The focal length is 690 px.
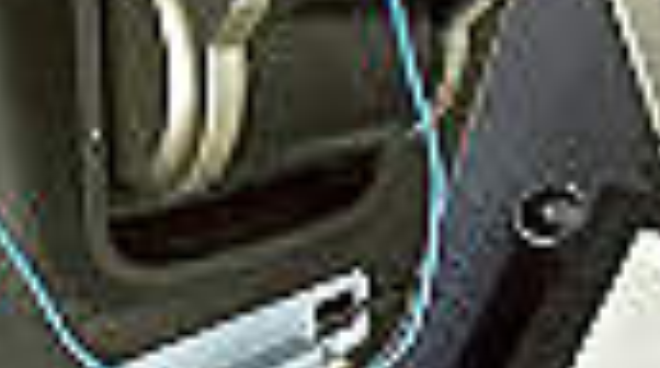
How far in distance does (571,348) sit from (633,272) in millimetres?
161

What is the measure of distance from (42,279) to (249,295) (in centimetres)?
13.1

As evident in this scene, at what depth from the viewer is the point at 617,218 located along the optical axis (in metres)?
1.228

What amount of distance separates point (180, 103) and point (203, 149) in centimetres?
2.0

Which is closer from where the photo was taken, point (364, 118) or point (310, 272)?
point (364, 118)

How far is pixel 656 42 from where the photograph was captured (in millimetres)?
1543

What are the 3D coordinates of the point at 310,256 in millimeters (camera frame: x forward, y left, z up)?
(433, 13, -46)

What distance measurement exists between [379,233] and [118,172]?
0.754 feet

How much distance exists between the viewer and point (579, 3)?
138.1 cm

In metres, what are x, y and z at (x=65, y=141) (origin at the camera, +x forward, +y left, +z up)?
(0.284, 0.113, 0.018)

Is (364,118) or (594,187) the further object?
(594,187)

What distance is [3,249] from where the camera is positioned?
289 millimetres

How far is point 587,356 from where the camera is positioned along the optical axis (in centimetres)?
114.3

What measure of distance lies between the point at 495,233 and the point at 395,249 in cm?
88.7

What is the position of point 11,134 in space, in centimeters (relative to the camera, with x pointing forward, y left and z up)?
(28.4, 13.7, 2.2)

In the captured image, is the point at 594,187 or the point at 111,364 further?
the point at 594,187

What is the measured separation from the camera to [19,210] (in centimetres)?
29.2

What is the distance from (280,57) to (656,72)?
1.563m

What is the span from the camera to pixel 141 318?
1.130ft

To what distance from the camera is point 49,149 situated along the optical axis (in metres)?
0.286

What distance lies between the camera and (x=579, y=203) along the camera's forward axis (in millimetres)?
1325

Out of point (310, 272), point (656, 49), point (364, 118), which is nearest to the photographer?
point (364, 118)

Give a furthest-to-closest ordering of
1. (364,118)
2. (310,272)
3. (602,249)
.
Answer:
(602,249), (310,272), (364,118)
